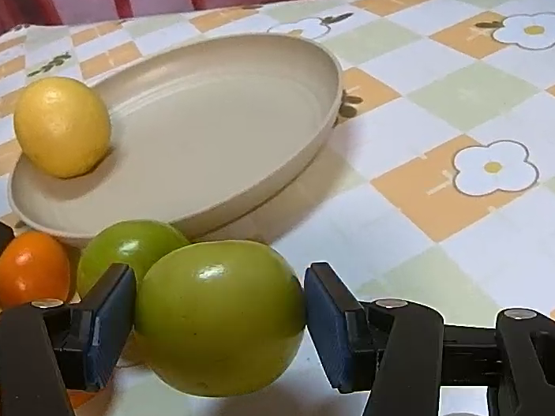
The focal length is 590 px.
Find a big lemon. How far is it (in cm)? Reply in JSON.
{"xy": [60, 116], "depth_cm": 32.2}
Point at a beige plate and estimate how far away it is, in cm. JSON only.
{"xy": [214, 123], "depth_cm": 34.7}
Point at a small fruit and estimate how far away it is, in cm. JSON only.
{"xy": [135, 244], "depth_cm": 20.9}
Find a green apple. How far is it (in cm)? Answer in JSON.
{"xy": [218, 316], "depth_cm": 12.4}
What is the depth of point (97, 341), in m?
0.10
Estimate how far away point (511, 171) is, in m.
0.23
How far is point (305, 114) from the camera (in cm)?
31.8
